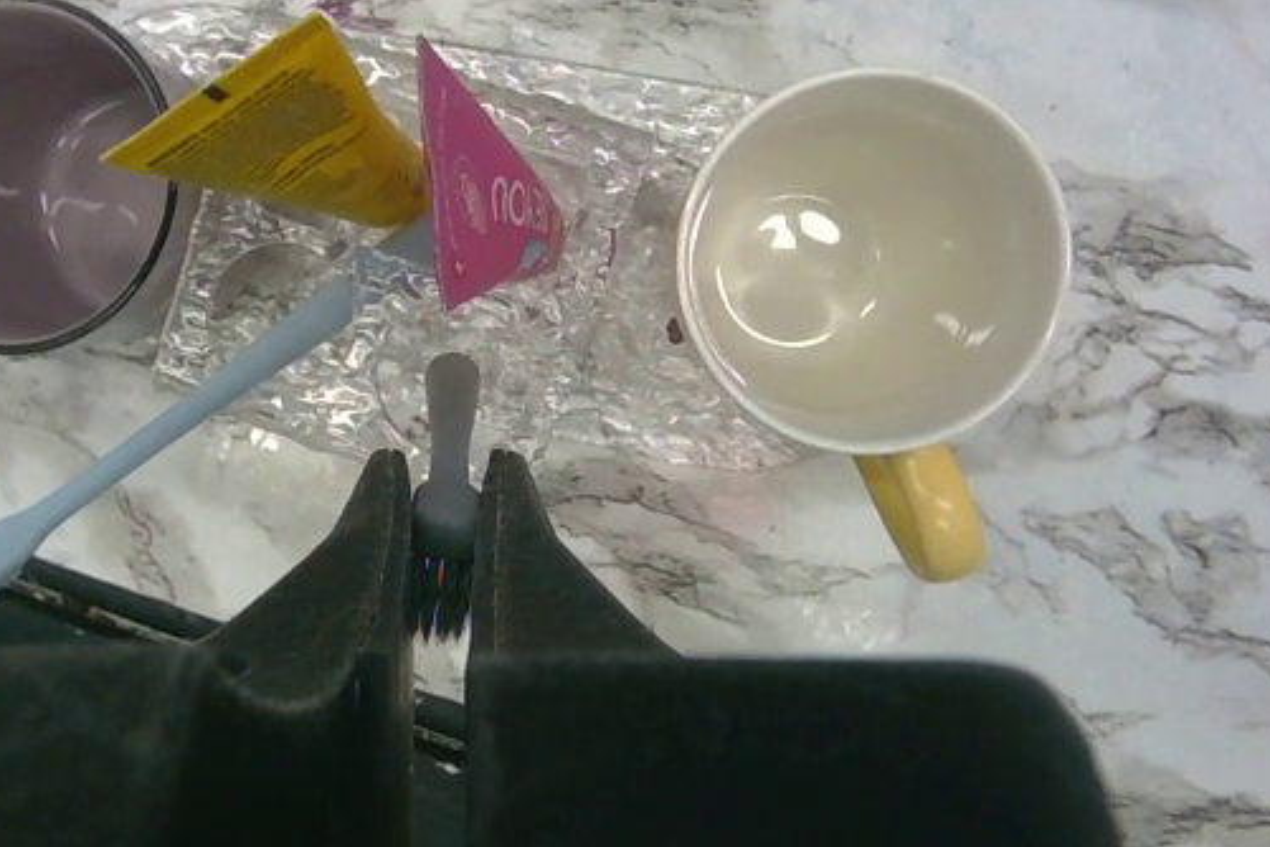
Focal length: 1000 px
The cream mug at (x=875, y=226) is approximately 7.7 cm in width.
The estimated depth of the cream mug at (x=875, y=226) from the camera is 28.7 cm.
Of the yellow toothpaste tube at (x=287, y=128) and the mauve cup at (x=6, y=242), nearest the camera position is the yellow toothpaste tube.
